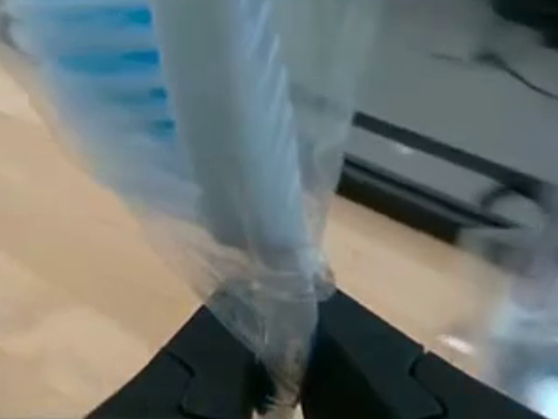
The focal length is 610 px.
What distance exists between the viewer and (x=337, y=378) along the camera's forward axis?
76mm

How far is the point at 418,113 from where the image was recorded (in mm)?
1852

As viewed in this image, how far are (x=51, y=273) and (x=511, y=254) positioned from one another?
0.243m

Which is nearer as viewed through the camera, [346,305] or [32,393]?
[346,305]

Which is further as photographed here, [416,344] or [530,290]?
[530,290]

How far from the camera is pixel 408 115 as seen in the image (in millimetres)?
1842

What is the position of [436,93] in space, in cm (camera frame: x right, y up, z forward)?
(48.3, 36.3, 193.2)

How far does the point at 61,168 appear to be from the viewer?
40.3cm

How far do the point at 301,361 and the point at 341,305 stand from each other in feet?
0.035

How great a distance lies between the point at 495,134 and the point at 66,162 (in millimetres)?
1601

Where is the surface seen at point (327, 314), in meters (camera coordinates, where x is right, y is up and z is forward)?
(0.007, -0.015, 0.087)

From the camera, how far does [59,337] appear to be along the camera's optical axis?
312mm

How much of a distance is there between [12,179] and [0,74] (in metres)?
0.136

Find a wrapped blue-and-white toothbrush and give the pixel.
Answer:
(209, 136)

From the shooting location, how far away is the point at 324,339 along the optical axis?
3.20 inches

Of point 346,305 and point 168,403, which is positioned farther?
point 346,305

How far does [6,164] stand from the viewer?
403 mm

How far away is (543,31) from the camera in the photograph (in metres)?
2.208
